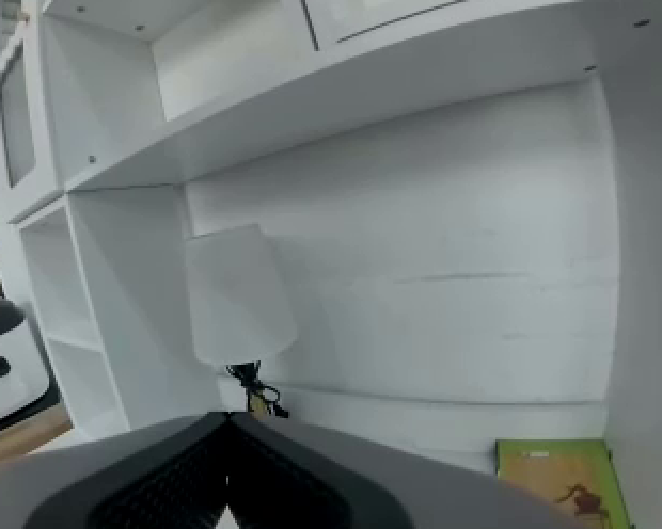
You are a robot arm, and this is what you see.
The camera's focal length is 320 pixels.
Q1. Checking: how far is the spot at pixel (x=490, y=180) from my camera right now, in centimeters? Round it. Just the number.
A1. 42

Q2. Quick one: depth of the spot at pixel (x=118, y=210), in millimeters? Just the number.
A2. 438

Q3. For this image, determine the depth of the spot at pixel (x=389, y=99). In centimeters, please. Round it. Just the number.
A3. 33

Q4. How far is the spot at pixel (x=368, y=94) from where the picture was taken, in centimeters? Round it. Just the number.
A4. 30

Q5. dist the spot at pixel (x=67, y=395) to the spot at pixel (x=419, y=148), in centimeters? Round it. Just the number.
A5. 82

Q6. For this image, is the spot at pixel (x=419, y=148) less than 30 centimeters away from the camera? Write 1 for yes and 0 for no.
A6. 0

